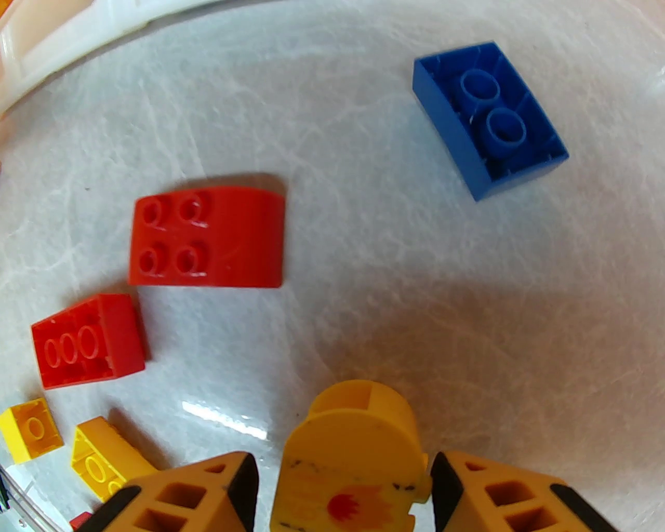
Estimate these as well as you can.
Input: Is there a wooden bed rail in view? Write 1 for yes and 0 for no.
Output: 0
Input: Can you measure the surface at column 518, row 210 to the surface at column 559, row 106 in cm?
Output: Approx. 5.4 cm.
